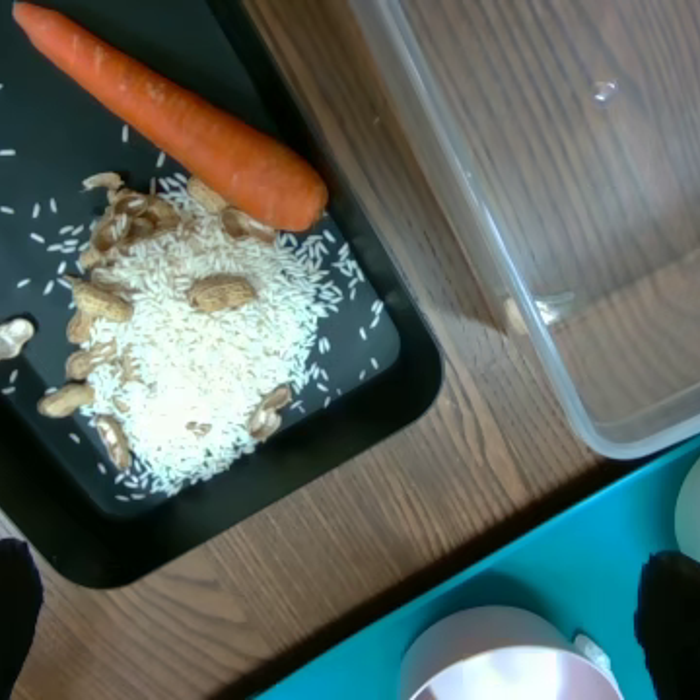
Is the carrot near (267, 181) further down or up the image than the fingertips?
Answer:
Up.
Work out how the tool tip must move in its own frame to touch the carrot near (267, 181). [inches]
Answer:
Left: 1.1 inches, up: 1.0 inches, forward: 6.7 inches.
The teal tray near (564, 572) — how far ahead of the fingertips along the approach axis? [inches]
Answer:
7.1 inches.
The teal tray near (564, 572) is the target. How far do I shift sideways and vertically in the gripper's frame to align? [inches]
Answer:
Right: 4.7 inches, down: 7.2 inches.
